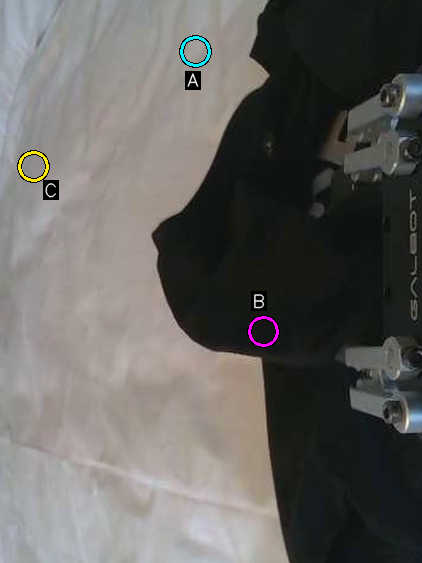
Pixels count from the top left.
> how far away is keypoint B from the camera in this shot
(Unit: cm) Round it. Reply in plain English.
About 23 centimetres from the camera.
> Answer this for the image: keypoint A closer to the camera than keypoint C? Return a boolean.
true
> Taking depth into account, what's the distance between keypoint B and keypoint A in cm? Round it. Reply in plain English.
Around 33 centimetres.
